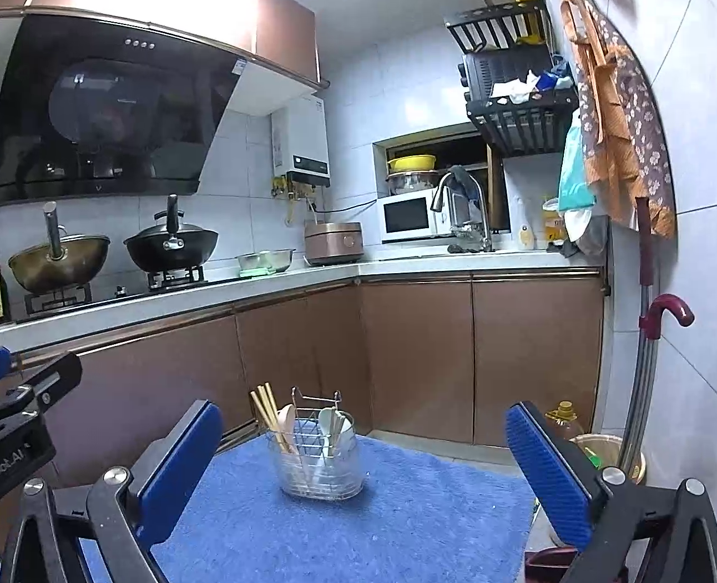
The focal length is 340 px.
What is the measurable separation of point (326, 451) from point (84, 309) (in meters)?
0.59

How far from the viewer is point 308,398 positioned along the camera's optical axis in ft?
3.50

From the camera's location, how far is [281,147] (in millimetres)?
1626

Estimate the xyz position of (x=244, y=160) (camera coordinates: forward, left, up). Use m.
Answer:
(1.533, 0.562, 0.647)

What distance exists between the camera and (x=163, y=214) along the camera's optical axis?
963 mm

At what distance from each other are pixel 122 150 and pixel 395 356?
49.50 inches

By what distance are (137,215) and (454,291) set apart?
3.977 ft

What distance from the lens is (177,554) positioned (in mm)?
325

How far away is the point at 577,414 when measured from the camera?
3.057 feet

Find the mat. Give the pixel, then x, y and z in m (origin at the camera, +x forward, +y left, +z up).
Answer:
[347,547], at (0.367, 0.017, -0.344)

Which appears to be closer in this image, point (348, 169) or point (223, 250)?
point (223, 250)

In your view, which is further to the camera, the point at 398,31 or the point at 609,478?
the point at 398,31

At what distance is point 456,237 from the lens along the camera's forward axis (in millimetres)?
1591

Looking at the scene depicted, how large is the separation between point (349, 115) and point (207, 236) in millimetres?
1325

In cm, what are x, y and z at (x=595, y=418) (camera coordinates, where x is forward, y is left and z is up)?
(87.3, -78.7, -41.3)

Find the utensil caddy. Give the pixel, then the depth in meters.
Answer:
[320,461], 0.459 meters

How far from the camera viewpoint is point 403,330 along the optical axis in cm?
126.7

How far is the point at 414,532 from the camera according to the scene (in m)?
0.38

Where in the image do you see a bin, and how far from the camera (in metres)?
(608, 455), 0.695 metres

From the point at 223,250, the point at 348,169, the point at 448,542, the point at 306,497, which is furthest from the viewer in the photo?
the point at 348,169
